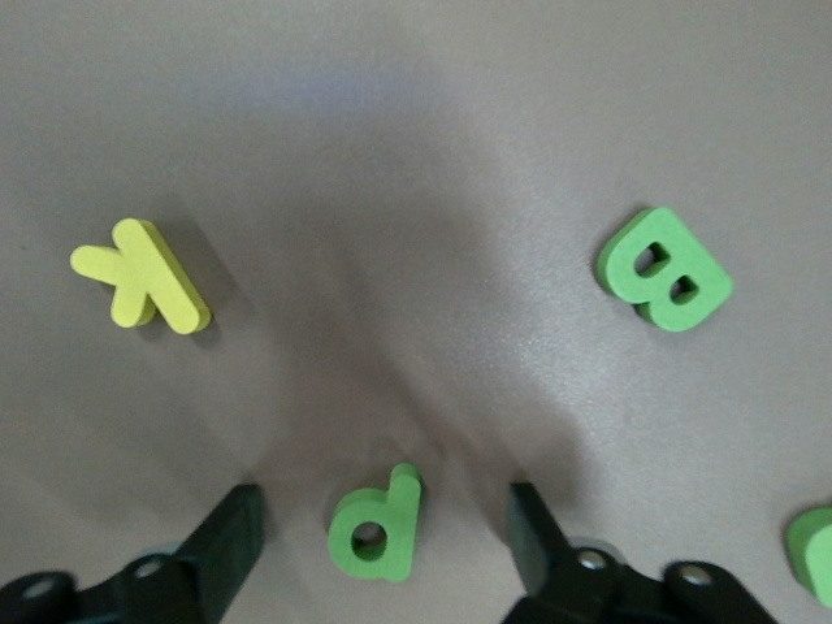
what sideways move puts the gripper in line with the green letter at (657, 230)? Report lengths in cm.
7.2 to the right
